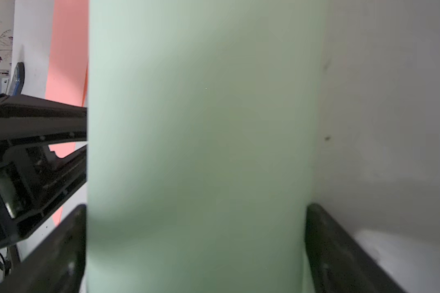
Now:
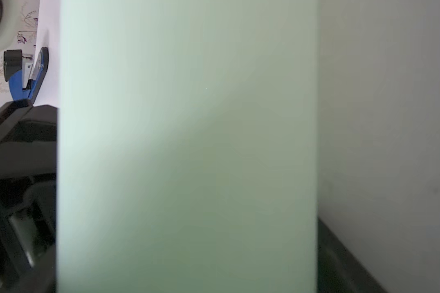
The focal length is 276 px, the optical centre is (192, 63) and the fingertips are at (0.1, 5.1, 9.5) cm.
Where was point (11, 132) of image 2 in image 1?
out of view
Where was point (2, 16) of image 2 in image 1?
out of view
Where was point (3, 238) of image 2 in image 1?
out of view
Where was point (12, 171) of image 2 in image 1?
out of view
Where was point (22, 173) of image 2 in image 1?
[2, 138]
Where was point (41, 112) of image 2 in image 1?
[17, 98]
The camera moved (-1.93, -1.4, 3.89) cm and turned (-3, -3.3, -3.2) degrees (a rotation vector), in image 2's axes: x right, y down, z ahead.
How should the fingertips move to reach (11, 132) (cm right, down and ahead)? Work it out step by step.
Same point in image 1: out of view, so can't triangulate
Estimated depth ~ 11.5 cm
Right of the camera ~ -7.6 cm
Down from the camera ~ 2.7 cm
From the fingertips = (right, down, depth) - fingertips = (-7.6, 2.7, 11.5) - (0.1, 5.1, 9.5) = (-7.7, -2.4, 2.0) cm
Between the fingers? no
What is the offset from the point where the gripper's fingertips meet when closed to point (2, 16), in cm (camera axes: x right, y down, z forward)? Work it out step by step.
Same point in image 1: out of view, so can't triangulate
Estimated depth ~ 10.3 cm
Right of the camera ~ -7.1 cm
Down from the camera ~ -1.6 cm
From the fingertips = (right, down, depth) - fingertips = (-7.1, -1.6, 10.3) - (0.1, 5.1, 9.5) = (-7.2, -6.7, 0.8) cm
Between the fingers? no
